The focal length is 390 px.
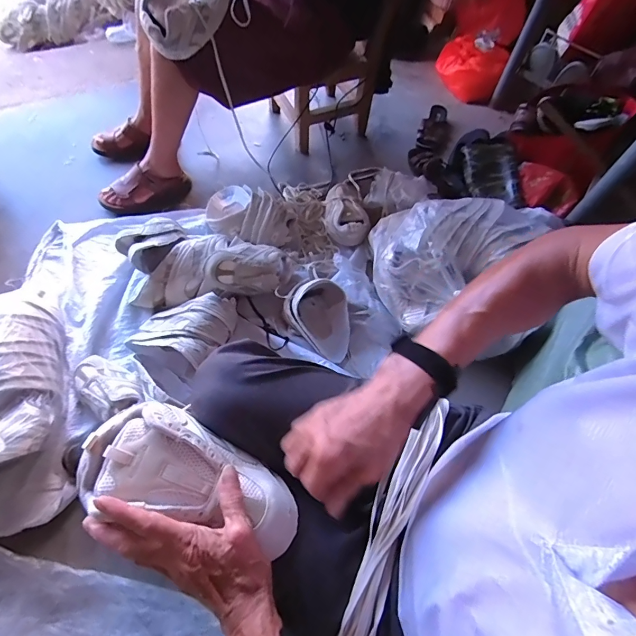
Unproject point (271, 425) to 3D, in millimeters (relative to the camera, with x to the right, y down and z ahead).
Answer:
(-53, 122, 441)

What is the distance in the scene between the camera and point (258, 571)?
0.349 metres

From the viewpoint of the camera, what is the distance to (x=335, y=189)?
1.222 metres

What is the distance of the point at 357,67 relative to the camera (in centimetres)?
119.6

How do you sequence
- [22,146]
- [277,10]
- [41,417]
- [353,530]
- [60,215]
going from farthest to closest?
[22,146], [60,215], [277,10], [41,417], [353,530]

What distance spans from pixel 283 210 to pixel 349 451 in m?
0.879

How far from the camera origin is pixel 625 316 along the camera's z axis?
284 mm

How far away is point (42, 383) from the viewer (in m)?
0.839

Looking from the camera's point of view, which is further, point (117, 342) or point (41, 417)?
point (117, 342)

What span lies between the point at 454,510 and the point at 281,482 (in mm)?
194

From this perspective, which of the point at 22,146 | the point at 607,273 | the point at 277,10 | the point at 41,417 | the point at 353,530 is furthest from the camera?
the point at 22,146

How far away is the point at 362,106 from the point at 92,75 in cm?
106.3

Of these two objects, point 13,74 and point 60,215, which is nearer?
point 60,215

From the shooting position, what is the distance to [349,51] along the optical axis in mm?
1104

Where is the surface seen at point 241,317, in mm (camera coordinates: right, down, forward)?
(-206, -1, 1045)

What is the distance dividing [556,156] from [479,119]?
15.07 inches

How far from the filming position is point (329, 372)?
1.666 ft

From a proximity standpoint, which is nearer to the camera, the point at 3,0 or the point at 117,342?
the point at 117,342

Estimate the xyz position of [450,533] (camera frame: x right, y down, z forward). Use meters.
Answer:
(0.104, 0.170, 0.305)

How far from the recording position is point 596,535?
196 millimetres

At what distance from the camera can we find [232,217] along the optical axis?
1.096 metres

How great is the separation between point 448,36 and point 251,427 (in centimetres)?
201.7

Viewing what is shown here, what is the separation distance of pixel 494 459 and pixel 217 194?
3.744ft
